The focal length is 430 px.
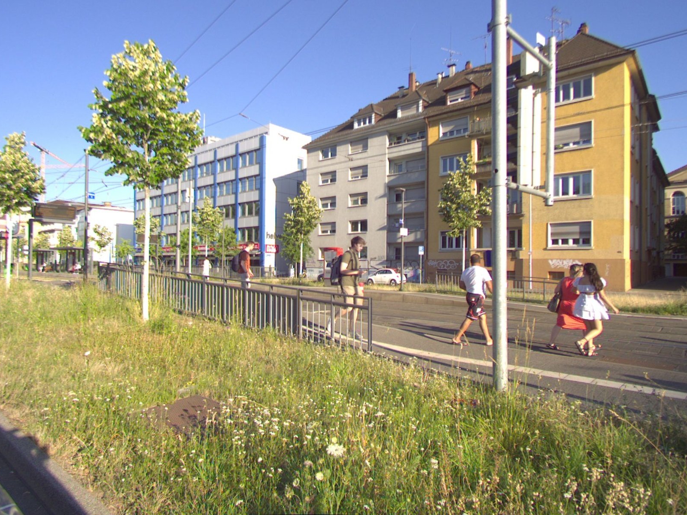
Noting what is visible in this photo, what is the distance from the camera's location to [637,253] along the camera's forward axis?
34096 millimetres

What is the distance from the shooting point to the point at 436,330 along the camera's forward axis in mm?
9577

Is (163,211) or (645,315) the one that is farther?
(163,211)

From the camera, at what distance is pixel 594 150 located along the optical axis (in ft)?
97.7

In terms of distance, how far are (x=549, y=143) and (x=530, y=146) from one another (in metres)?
0.25

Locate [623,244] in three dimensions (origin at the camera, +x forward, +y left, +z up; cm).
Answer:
(2887, -1786, 79)

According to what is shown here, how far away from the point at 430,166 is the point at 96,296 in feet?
113

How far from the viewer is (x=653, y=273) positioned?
4201 cm

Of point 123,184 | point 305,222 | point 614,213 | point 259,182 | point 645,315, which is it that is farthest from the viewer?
point 259,182

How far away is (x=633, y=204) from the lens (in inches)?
1273

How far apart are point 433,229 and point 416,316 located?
28.7 metres

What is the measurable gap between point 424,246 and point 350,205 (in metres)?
9.91

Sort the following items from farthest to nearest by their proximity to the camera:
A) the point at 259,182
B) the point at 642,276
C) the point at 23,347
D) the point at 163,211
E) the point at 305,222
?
the point at 163,211 > the point at 259,182 > the point at 642,276 > the point at 305,222 > the point at 23,347

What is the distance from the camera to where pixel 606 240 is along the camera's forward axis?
1157 inches

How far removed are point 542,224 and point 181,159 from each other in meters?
29.1

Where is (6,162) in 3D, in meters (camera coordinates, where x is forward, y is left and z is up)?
(13.50, 11.24, 3.10)

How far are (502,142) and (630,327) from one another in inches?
320

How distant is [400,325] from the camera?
34.1ft

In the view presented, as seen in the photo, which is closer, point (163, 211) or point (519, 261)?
point (519, 261)

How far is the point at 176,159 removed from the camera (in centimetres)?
863

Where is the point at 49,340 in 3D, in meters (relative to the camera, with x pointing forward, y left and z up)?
(6.90, 4.97, -1.37)

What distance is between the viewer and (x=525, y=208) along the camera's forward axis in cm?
3251

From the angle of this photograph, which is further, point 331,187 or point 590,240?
point 331,187
